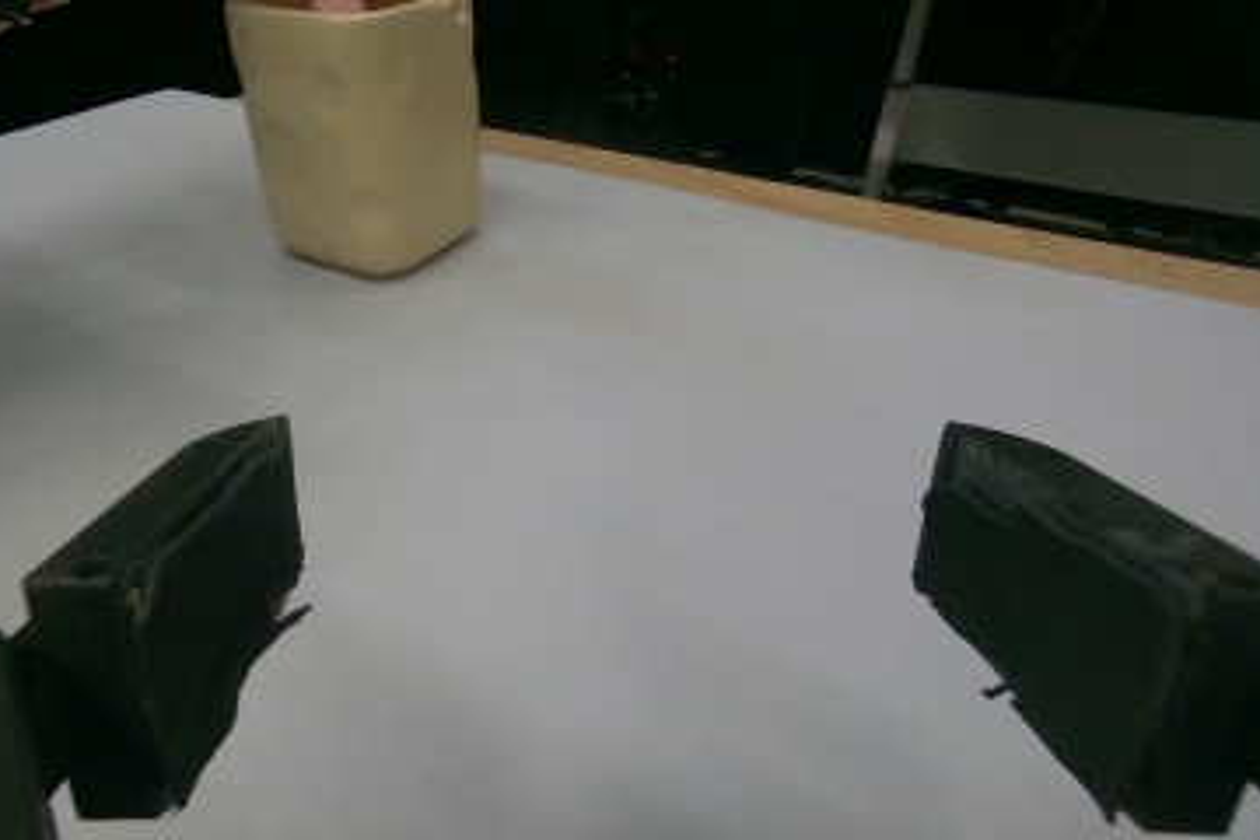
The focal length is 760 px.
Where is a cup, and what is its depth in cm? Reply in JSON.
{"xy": [358, 78], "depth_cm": 29.0}
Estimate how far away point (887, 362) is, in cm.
28.9
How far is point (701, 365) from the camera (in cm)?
28.8
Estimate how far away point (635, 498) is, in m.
0.23
